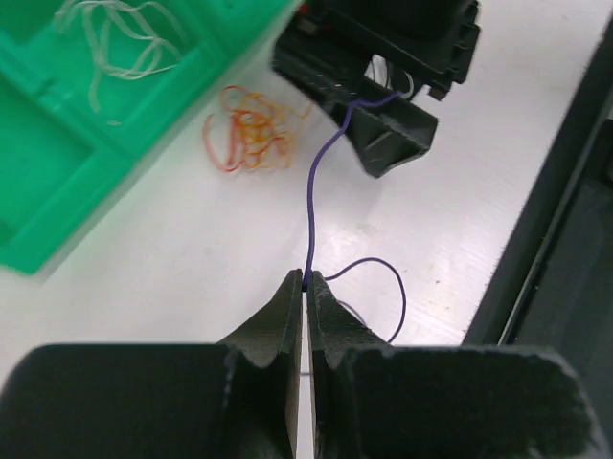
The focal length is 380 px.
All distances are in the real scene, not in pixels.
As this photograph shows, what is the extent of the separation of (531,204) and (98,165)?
368mm

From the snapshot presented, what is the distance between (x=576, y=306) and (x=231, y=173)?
32.1 centimetres

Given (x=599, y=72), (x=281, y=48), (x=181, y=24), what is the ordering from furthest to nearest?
1. (x=599, y=72)
2. (x=181, y=24)
3. (x=281, y=48)

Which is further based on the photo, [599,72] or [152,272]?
[599,72]

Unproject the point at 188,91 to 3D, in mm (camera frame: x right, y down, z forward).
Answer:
(-99, -118, 306)

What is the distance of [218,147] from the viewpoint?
33.5 cm

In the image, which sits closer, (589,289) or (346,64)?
(346,64)

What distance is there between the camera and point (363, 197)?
33.3cm

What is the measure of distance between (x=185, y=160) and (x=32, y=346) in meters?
0.20

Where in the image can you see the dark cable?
(310, 205)

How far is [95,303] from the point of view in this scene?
30.9 centimetres

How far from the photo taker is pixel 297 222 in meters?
0.33

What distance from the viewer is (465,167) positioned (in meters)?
0.34

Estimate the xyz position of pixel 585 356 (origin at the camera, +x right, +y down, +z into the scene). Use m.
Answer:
(0.234, 0.102, 0.314)

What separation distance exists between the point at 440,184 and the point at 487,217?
0.05 meters

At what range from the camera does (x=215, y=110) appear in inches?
13.40

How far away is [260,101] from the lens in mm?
342

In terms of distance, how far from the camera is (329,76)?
193mm
